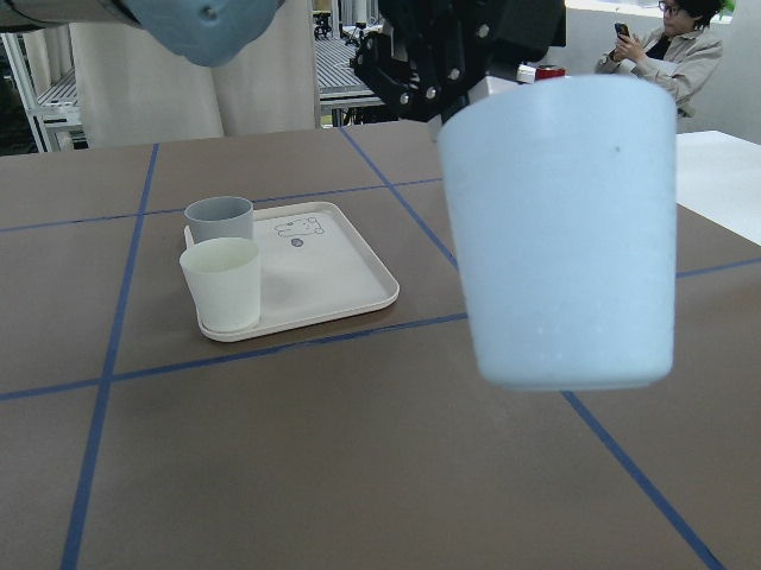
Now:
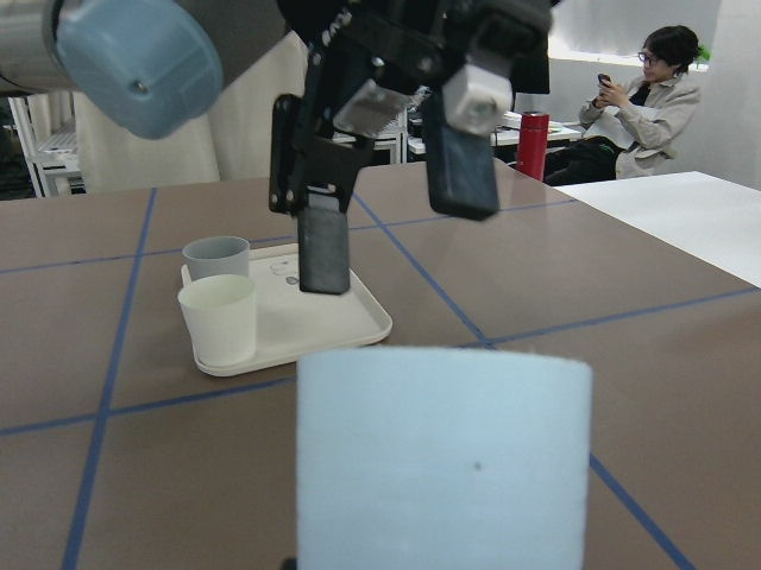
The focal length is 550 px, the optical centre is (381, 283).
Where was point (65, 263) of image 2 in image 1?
[67, 221]
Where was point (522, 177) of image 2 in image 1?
hidden
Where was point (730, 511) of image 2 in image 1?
[742, 488]
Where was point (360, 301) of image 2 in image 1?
[366, 264]
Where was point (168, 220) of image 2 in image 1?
[170, 178]
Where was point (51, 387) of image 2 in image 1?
[54, 351]
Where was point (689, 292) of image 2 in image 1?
[705, 260]
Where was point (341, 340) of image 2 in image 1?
[347, 305]
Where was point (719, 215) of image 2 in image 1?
[738, 177]
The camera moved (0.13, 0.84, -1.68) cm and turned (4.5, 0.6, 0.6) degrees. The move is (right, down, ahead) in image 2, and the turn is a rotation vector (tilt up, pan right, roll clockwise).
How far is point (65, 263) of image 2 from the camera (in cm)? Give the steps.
Match in image 1: (67, 221)
Lens distortion: small
With the camera's turn undone = (67, 221) rotated by (-4.5, -0.6, -0.6) degrees = (61, 268)
Disparity in y = 268 - 263 = 5 px, too small to triangulate
Estimated depth ≈ 84.2 cm
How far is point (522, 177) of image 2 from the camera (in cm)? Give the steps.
Match in image 1: hidden, so can't triangulate
Estimated depth ≈ 122.0 cm
